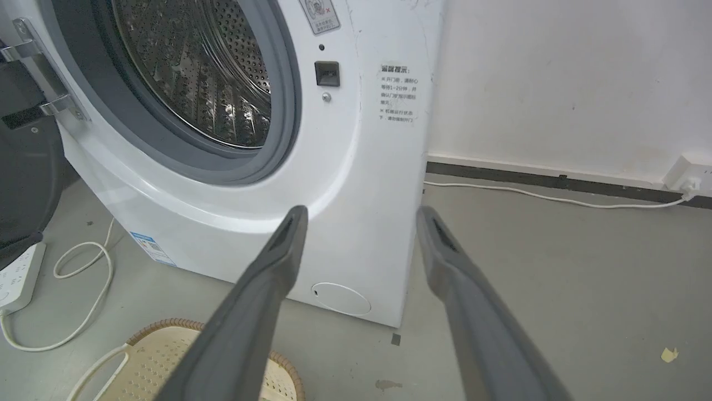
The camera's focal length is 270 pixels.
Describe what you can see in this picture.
An open white front-loading washing machine stands on a grey floor against a white wall, with a beige basket, a white power strip and white cables nearby, and two grey gripper fingers in the foreground.
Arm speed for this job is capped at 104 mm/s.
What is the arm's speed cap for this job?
104 mm/s
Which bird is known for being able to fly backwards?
The hummingbird can fly backwards.
I need the actual distance from the surface at (561, 363) to the surface at (80, 362), not the on-screen one. I need it in inches. Roughly is fine. Number only.
37
between the surface at (80, 362) and the basket near (166, 356) which is further from camera
surface at (80, 362)
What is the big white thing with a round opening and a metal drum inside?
It is a front-loading washing machine with its door open.
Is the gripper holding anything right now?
No, the gripper's fingers are open and there is nothing between them.
Report the depth value at the surface at (561, 363). I need it in inches. Roughly is fine. Number only.
19
